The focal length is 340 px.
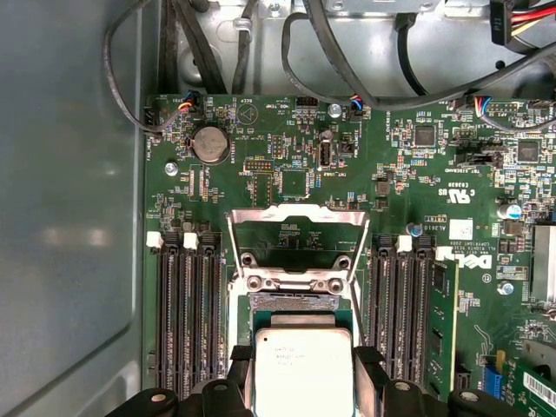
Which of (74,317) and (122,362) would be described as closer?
(74,317)

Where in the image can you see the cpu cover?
[296,215]

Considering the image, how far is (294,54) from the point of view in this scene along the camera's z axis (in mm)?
212

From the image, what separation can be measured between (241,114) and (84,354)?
0.479 ft

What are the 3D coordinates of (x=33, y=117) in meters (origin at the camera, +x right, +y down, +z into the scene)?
(-0.086, -0.034, 0.119)

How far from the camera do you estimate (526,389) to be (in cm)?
16.6

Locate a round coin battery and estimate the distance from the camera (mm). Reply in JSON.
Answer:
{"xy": [209, 142], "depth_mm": 195}

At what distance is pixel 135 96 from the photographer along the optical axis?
194 mm

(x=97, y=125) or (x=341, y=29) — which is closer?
(x=97, y=125)

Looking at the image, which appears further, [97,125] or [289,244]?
[289,244]

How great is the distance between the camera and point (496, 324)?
0.642 ft

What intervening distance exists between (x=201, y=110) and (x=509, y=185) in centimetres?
18.1

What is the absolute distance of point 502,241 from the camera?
193mm

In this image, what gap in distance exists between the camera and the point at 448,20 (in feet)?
0.679

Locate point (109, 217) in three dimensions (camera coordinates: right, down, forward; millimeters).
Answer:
(-85, 2, 173)

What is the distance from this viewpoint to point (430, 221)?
196 mm

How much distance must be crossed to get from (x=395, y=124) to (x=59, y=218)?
0.173 metres

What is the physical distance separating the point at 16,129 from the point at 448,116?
0.666ft

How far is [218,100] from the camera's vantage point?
7.88 inches
